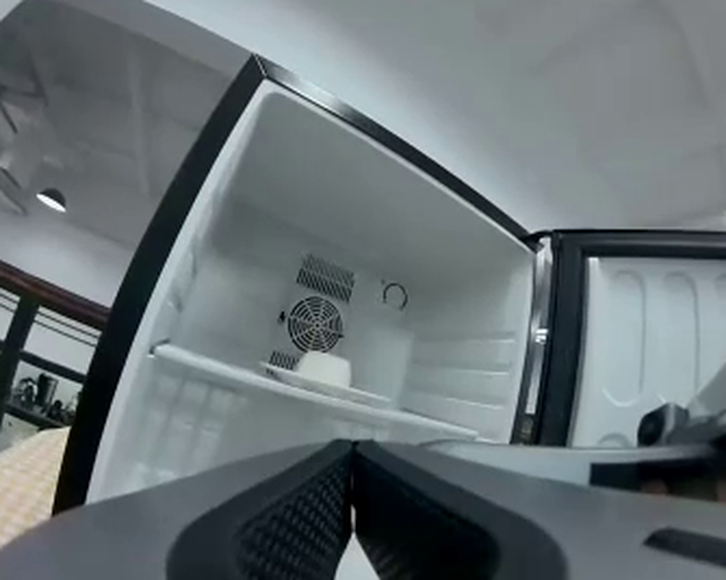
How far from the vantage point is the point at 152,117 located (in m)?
2.595

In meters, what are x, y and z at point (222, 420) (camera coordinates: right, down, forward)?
(-0.177, 0.168, 0.378)

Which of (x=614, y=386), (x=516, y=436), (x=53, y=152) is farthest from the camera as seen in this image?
(x=53, y=152)

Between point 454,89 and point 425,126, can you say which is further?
point 454,89

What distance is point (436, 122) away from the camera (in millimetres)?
1730

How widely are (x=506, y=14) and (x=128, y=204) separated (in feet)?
14.382

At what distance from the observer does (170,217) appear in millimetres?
196

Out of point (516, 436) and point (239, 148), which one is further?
point (516, 436)

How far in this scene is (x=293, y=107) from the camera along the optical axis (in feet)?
0.858

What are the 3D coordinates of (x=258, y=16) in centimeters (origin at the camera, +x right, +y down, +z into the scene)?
(-46.9, -128.7, 121.6)

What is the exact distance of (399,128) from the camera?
61.48 inches

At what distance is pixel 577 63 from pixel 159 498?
10.386 feet

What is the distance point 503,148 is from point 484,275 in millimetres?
2084

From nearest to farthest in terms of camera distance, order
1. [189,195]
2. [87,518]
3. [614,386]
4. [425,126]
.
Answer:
[87,518]
[189,195]
[614,386]
[425,126]

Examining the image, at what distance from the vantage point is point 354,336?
485 mm

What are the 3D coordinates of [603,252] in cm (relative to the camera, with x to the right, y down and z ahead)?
(28.0, -4.3, 33.6)

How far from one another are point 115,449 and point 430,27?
256.0cm

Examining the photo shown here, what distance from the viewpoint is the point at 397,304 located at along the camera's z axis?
0.532 metres

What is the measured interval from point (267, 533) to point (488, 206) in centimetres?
37.5

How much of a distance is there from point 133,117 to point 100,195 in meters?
1.359

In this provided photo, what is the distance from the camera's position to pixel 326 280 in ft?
1.556

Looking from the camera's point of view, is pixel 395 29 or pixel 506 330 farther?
pixel 395 29

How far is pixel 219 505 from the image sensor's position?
0.208 ft
